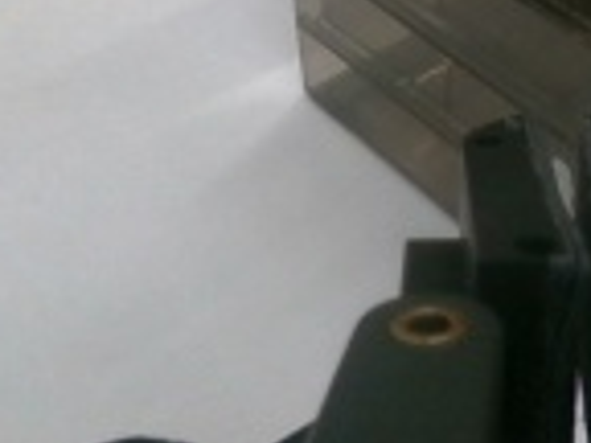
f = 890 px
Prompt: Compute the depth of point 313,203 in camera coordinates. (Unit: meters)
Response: 0.316 meters

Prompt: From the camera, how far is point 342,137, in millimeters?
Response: 336 millimeters

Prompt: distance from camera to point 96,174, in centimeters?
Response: 33.2 centimeters

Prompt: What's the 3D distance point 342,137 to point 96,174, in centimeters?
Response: 8.6 centimeters

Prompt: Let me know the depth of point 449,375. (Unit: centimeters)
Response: 7.1 centimeters

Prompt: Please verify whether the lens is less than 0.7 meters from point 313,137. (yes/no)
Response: Yes

